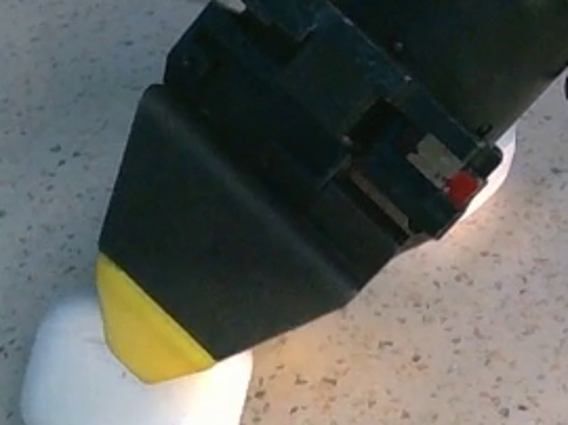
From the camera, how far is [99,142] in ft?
1.091

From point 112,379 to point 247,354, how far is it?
36 mm

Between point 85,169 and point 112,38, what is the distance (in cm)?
9.3

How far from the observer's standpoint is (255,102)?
0.171 meters

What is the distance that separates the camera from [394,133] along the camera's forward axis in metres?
0.165

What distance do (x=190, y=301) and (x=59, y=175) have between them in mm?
158

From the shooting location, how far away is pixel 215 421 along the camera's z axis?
212 millimetres

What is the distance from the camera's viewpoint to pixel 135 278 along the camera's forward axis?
0.179m

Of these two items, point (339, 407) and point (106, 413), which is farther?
point (339, 407)

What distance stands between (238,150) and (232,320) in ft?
0.116

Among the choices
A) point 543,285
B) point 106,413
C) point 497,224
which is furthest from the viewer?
point 497,224

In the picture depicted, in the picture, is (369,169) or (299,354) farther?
(299,354)

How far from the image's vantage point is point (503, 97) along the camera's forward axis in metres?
0.174

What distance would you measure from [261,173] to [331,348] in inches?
3.76

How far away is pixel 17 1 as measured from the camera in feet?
1.372

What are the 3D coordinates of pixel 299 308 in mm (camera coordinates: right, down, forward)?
(3, 20, 168)

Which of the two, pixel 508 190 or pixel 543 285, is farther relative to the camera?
pixel 508 190

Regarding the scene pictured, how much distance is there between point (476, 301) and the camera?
0.858 ft

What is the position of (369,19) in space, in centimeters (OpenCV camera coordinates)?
(1.8, -4.0, 17.4)

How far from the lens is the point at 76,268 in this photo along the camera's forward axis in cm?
28.1

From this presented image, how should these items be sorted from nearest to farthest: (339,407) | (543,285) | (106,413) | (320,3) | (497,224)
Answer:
(320,3)
(106,413)
(339,407)
(543,285)
(497,224)

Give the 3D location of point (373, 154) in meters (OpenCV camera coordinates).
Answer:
(0.018, -0.012, 0.167)
